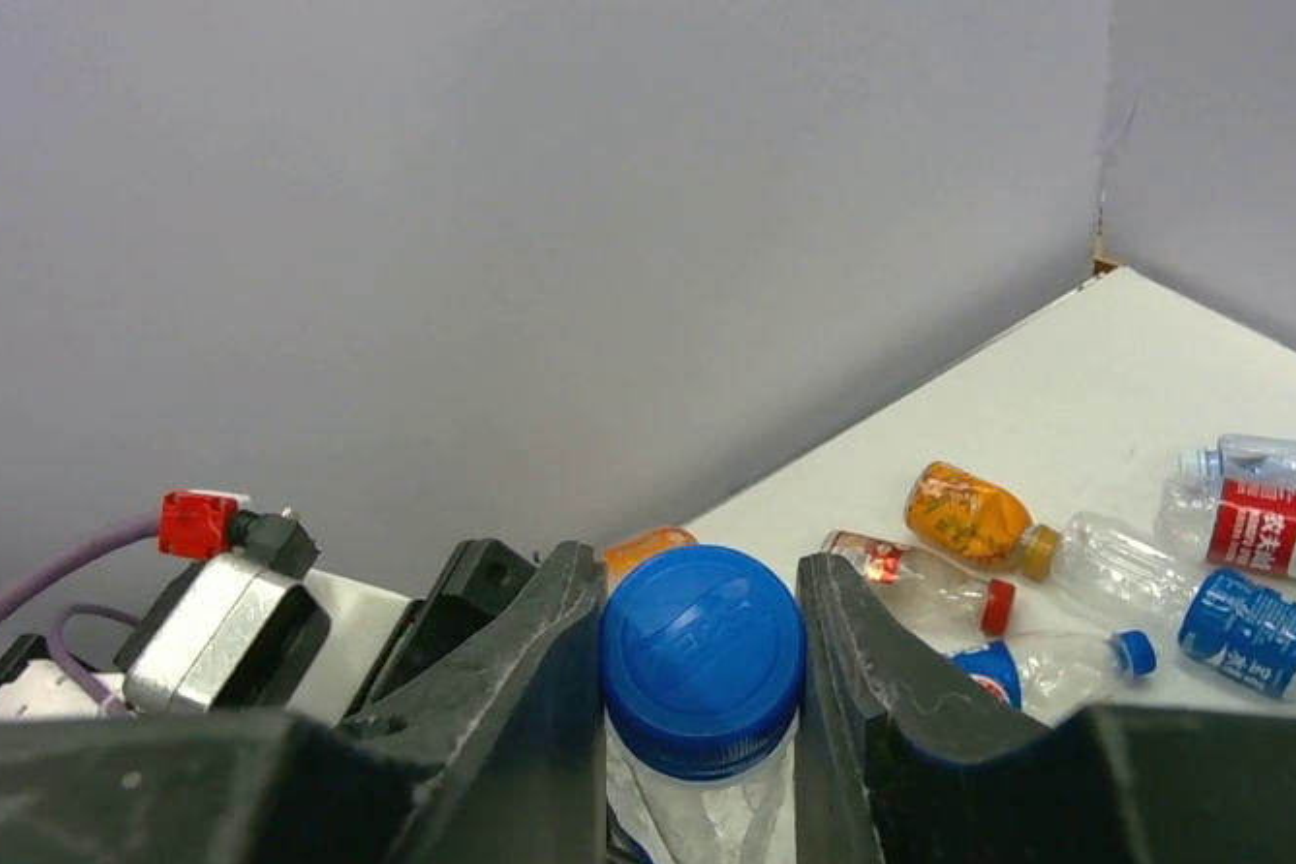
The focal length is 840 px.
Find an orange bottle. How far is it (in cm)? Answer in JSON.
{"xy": [967, 514], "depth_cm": 65.7}
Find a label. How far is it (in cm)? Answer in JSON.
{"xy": [1293, 533], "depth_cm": 56.9}
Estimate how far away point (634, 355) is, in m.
0.70
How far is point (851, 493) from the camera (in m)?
0.77
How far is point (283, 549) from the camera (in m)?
0.23
